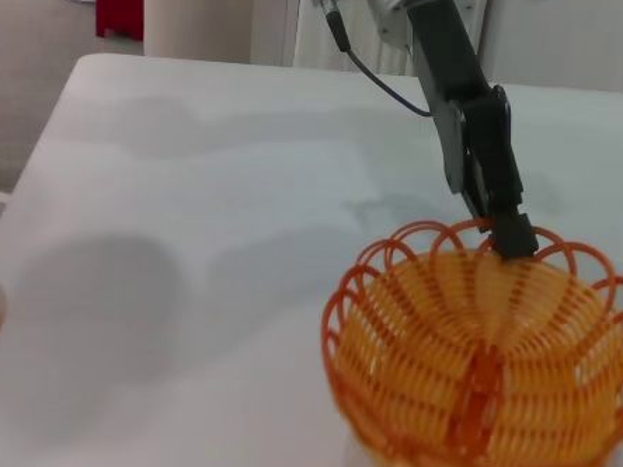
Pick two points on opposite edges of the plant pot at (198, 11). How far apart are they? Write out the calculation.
Real span ≈ 28.5 cm
Opposite edges: (144, 1), (253, 8)
Span in pixels = √((253 − 144)² + (8 − 1)²) = 109 px
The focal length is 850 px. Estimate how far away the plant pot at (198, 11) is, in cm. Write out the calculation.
Distance = focal length × real span ÷ span in pixels = 850 × 28.5 ÷ 109 = 222.2 cm
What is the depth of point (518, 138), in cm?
76.7
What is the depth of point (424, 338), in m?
0.42
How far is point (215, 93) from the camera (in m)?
0.77
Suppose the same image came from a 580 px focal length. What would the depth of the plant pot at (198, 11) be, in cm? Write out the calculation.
Distance = focal length × real span ÷ span in pixels = 580 × 28.5 ÷ 109 = 151.7 cm
